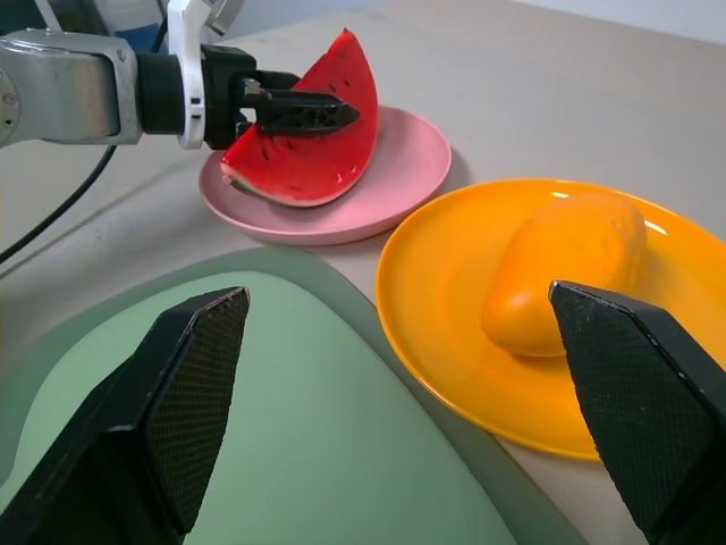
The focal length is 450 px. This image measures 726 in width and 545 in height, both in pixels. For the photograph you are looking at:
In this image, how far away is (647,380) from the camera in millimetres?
69

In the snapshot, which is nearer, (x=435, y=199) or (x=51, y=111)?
(x=51, y=111)

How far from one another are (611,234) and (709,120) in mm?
275

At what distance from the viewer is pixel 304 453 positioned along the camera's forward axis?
0.194m

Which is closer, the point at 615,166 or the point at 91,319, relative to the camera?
the point at 91,319

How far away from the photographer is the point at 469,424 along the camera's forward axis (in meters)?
0.196

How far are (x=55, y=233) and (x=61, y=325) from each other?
11.4cm

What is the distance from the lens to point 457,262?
0.269m

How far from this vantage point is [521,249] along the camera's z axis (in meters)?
0.219

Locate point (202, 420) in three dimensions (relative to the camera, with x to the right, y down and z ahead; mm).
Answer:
(-26, 25, 74)

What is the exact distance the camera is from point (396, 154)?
36.9cm

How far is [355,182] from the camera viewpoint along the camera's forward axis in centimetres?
34.3

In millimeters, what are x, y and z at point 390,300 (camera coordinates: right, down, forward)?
(18, 15, 239)

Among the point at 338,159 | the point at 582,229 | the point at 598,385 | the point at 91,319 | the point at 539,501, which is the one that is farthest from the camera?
the point at 338,159

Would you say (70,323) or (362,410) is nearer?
(362,410)

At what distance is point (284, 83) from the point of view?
312 millimetres

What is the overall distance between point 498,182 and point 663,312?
240mm

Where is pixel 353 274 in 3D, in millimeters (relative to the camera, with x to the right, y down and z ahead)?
(-2, 1, 275)

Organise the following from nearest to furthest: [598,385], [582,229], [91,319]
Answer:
1. [598,385]
2. [582,229]
3. [91,319]

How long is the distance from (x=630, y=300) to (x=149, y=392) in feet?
0.271

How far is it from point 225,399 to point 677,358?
77mm

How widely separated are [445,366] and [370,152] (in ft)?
0.647

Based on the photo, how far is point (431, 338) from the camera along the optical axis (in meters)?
0.226
